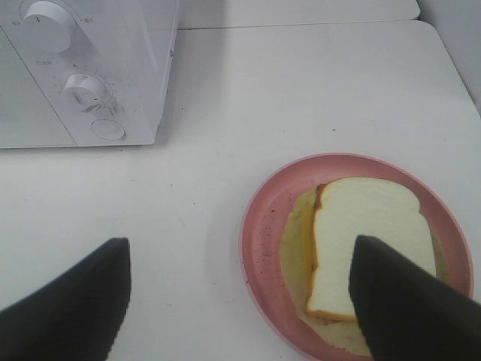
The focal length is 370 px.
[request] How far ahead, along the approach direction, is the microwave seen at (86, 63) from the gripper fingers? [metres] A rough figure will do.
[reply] Close to 0.26 metres.
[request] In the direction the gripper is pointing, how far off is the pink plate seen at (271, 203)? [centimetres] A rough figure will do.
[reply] Approximately 25 centimetres.
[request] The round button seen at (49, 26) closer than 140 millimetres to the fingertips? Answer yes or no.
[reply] No.
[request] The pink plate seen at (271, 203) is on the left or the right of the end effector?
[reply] Going by the photo, right.
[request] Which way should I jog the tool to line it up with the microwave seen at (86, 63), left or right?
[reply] Left, no doubt.
